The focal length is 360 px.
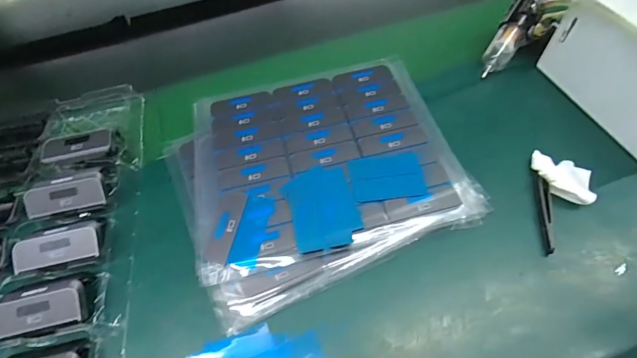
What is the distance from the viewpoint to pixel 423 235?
0.33 metres

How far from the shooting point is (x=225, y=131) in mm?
404

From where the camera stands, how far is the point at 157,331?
0.31 m

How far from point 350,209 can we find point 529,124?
0.791 feet

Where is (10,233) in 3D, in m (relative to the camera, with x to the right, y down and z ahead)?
(-0.306, 0.054, 0.355)

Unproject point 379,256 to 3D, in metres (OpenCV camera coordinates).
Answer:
(0.056, 0.071, 0.324)

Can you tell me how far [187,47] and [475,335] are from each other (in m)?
0.57

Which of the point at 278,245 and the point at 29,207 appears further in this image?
the point at 29,207

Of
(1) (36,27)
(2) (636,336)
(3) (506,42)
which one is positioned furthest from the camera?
(1) (36,27)

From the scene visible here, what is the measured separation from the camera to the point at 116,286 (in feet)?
1.08

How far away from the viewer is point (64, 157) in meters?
0.39

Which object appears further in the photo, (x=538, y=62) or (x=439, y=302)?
(x=538, y=62)

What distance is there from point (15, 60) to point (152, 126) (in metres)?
0.31

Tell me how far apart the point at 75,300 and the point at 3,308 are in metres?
0.06

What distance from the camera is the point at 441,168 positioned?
0.36 meters

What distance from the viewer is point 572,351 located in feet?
0.91

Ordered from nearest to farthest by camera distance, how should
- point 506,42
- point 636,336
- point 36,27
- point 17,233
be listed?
point 636,336
point 17,233
point 506,42
point 36,27

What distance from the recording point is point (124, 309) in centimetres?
31.8

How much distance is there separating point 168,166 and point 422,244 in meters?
0.28

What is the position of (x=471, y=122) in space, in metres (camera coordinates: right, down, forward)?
(0.182, -0.067, 0.424)

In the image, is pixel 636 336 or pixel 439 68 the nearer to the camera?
pixel 636 336

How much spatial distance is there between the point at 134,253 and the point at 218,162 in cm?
11.9

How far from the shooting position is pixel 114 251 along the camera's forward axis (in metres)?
0.34
